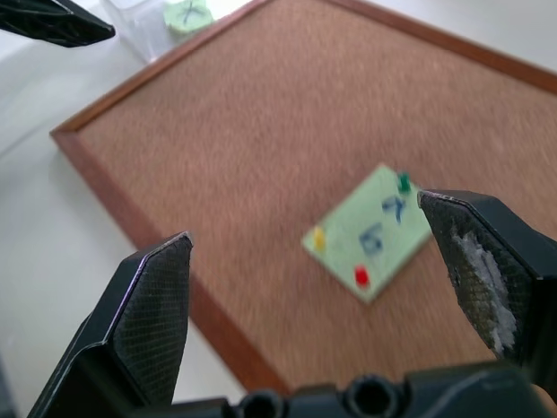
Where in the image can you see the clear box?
(134, 20)

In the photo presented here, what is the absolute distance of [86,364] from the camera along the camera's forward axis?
5.9 centimetres

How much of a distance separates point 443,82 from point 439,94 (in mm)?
14

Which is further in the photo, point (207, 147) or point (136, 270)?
point (207, 147)

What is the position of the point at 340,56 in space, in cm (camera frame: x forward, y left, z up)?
(30.9, -5.4, 13.4)

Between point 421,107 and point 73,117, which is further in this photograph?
point 73,117

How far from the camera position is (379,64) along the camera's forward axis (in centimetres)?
29.6

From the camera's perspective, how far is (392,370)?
6.88 inches

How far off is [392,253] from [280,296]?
2.77 inches

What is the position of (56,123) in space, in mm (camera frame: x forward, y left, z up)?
(315, 202, 78)

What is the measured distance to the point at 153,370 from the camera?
71mm

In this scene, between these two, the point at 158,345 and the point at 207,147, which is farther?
the point at 207,147

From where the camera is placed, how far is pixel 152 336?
0.07 m

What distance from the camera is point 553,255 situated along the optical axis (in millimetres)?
61

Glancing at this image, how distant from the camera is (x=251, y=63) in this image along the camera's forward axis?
322mm

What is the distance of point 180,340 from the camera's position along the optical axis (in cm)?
8.7

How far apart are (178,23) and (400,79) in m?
0.24

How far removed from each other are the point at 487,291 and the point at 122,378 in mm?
73
